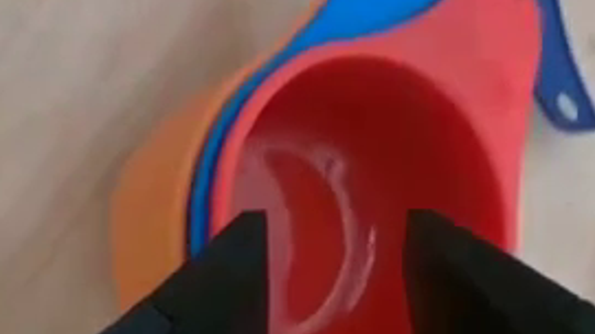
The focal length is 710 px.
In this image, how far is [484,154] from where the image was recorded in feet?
0.540

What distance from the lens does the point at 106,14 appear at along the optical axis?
17.7 centimetres

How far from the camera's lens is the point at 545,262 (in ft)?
0.878

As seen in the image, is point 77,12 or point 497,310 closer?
point 497,310

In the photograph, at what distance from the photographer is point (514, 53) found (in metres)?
0.176

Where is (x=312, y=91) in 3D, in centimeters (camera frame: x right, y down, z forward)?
(0.3, -1.7, 15.6)

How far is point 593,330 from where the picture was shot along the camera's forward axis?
0.070m

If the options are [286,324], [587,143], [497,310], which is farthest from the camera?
[587,143]

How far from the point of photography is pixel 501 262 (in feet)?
0.284

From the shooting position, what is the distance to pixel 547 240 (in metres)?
0.270

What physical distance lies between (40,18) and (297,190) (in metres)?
0.075

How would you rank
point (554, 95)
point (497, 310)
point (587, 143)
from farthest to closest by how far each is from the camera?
point (587, 143) > point (554, 95) > point (497, 310)

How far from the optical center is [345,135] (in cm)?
17.3

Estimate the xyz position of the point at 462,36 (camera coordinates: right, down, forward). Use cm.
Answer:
(3.8, -3.1, 16.7)

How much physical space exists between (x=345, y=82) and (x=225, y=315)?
9.2cm

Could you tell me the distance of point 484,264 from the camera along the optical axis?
8.6 centimetres

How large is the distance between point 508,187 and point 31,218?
4.33 inches

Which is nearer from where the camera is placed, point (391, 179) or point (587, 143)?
point (391, 179)

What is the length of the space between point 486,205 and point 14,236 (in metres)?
0.108

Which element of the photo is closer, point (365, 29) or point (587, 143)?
point (365, 29)

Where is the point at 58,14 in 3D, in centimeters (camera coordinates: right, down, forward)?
(-5.9, -3.8, 17.0)
